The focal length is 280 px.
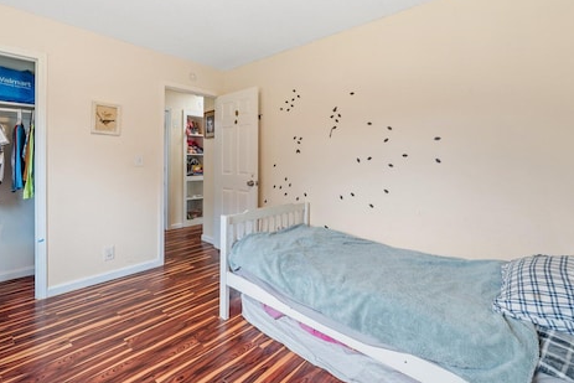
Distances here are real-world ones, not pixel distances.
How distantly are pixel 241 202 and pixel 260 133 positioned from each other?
864 millimetres

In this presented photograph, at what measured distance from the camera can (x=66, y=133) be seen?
238 centimetres

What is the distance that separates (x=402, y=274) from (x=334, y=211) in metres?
1.03

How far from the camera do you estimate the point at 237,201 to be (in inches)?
135

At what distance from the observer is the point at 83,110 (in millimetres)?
2462

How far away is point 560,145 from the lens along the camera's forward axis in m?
1.71

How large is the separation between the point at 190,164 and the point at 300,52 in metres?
3.11

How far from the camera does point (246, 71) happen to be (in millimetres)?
3358

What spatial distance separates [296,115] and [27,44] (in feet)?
7.89

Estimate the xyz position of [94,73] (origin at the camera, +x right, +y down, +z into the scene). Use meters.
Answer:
(-1.85, -1.13, 2.52)

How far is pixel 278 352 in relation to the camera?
1850 millimetres

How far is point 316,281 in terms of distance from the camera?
1679 mm

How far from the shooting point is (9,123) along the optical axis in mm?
2518

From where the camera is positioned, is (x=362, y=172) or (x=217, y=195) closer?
(x=362, y=172)

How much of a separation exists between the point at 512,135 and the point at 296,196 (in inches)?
70.5

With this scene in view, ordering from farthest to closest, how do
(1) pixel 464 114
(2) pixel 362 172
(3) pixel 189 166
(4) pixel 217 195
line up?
(3) pixel 189 166 → (4) pixel 217 195 → (2) pixel 362 172 → (1) pixel 464 114

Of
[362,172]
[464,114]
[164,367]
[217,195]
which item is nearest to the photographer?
[164,367]

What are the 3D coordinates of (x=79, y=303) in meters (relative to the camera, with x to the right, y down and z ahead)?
(-1.74, 0.92, 2.33)

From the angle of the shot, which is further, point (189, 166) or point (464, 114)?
point (189, 166)

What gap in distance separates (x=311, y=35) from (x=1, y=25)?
255cm

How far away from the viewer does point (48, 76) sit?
2.24 meters

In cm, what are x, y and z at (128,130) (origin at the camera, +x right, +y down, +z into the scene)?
(-165, -64, 278)
